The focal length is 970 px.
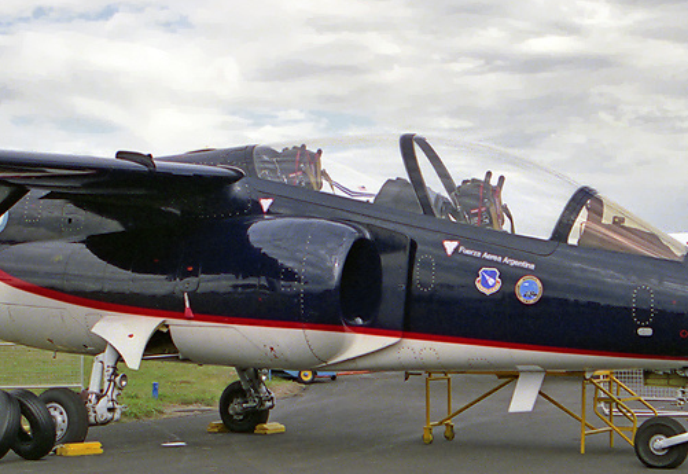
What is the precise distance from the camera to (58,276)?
10.7 m

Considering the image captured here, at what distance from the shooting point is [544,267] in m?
9.00

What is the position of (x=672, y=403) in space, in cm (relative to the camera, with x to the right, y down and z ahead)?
(315, 161, 955)

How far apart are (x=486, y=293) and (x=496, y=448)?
7.53 ft

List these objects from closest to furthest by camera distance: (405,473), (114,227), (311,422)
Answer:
(405,473) → (114,227) → (311,422)

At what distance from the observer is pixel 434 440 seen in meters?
11.3

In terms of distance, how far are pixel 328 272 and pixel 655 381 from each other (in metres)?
3.20

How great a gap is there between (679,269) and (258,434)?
538cm

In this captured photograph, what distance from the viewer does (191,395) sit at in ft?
57.1

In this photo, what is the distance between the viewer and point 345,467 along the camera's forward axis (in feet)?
29.5

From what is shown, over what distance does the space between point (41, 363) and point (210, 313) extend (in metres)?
9.02

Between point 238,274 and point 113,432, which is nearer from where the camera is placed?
point 238,274

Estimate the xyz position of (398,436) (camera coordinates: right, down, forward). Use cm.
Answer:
(66, 241, 1172)

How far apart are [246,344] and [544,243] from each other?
3066 mm

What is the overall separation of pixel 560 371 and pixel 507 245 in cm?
132

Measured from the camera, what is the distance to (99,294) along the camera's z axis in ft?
34.3

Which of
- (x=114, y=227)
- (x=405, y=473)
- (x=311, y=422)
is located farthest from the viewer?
(x=311, y=422)

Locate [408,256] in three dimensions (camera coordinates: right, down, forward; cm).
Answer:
(61, 19, 937)

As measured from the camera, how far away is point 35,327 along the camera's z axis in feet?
36.5

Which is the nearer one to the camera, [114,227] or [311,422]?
[114,227]

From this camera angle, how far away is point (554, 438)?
38.0 ft

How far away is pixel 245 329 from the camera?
31.6 feet
